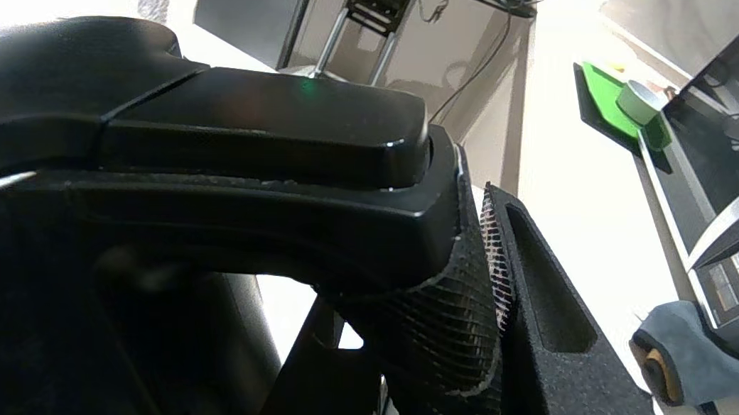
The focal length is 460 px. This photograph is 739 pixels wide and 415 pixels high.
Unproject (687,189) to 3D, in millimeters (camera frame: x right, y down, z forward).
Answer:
(471, -27, 646)

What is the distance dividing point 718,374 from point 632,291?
128 mm

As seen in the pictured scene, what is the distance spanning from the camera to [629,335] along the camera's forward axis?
1.586ft

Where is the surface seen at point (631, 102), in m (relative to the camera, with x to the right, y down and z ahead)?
(0.518, -0.208, 0.877)

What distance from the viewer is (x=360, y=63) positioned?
57.03 inches

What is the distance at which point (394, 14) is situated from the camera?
1.12m

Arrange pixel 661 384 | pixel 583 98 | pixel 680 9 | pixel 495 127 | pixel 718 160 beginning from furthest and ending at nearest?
pixel 680 9, pixel 495 127, pixel 583 98, pixel 718 160, pixel 661 384

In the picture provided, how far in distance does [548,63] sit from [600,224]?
46.5cm

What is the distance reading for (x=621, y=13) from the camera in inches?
49.17

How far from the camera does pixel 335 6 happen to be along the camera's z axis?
1455mm

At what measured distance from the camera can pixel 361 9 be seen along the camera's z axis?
1.14m

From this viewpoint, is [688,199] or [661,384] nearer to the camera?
[661,384]

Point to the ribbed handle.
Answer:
(435, 306)

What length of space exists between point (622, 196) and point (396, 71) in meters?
0.95

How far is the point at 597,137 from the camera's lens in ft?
2.64

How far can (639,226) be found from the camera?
651 millimetres

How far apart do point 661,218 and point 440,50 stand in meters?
0.90

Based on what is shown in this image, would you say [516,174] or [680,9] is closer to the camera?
[516,174]
